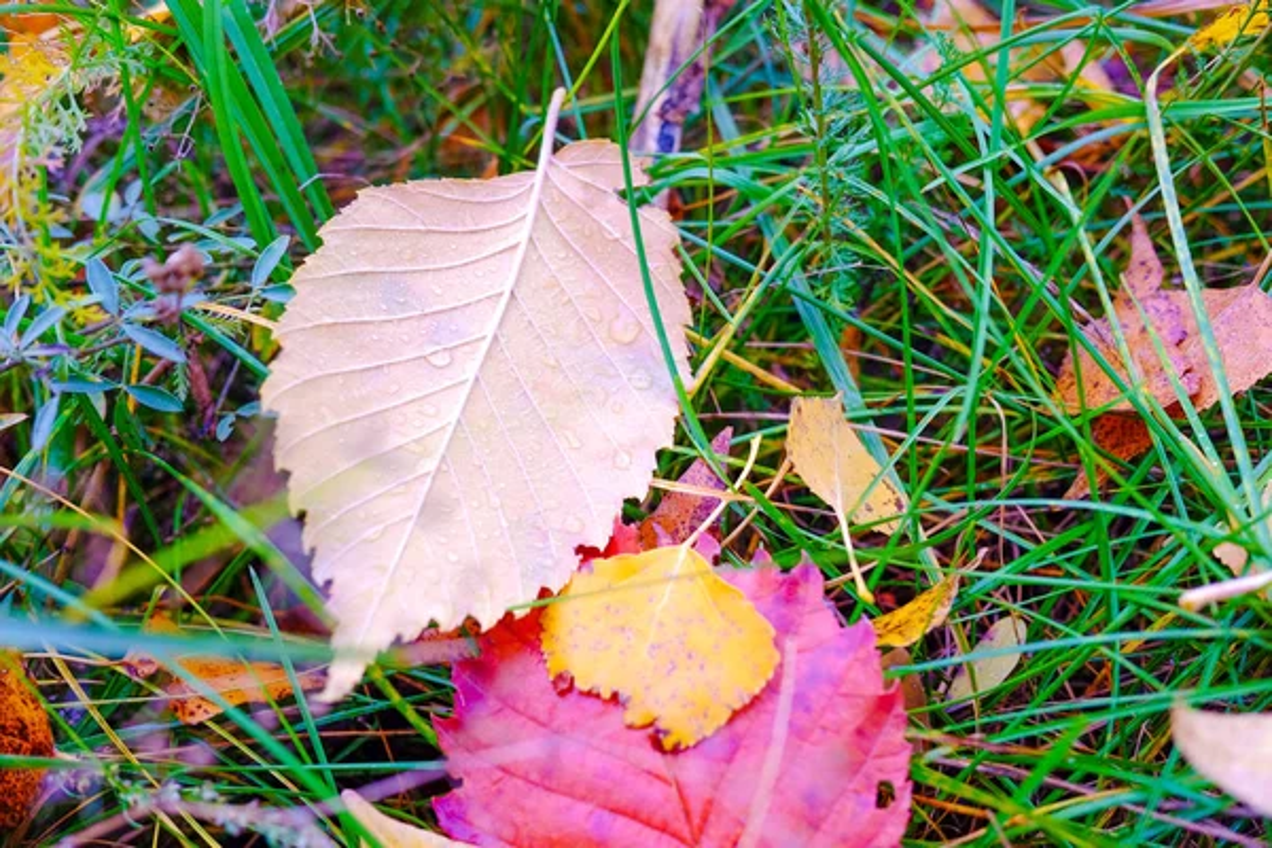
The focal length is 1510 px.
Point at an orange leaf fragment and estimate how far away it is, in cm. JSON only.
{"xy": [662, 641], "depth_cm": 20.5}
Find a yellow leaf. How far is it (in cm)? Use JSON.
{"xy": [471, 391], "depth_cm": 21.7}
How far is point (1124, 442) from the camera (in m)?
0.245
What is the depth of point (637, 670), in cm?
20.3
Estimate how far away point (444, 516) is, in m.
0.207
